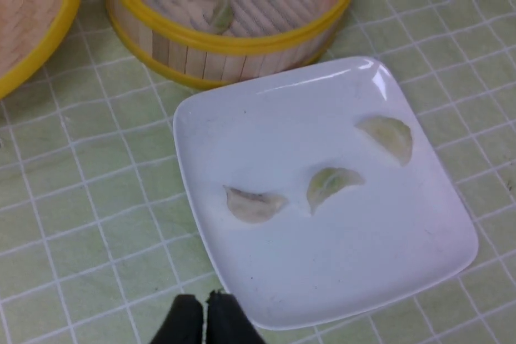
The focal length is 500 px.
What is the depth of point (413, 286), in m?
0.428
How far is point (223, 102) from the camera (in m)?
0.478
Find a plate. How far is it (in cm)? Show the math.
Pixel: (312, 268)
Opposite edges: (282, 73), (365, 311)
Size in pixels = sqrt((365 - 282)^2 + (311 - 73)^2) = 252 px
Real size: about 23.4 cm
Distance = focal length * real size / size in pixels = 500 * 23.4 / 252 = 46.4 cm
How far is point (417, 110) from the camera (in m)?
0.510
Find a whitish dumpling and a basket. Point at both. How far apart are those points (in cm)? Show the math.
Whitish dumpling: pixel (384, 128), depth: about 48.4 cm
Basket: pixel (278, 36), depth: about 44.3 cm
Gap in the image plane: about 13.2 cm
Depth gap = 48.4 - 44.3 = 4.1 cm
Distance = sqrt(gap in the image plane^2 + depth gap^2) = sqrt(13.2^2 + 4.1^2) = 13.8 cm
